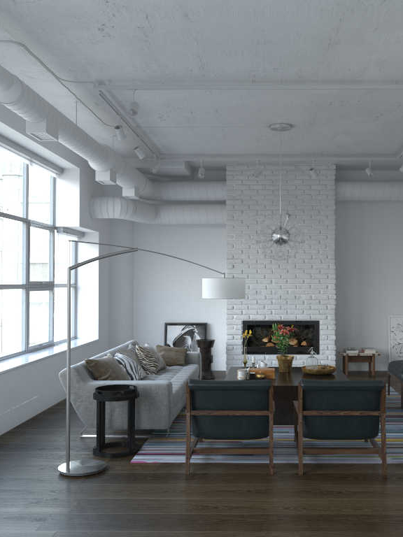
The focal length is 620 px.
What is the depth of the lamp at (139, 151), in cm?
736.6
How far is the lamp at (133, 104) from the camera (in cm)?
551.5
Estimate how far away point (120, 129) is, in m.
6.346
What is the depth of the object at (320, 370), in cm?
694.4
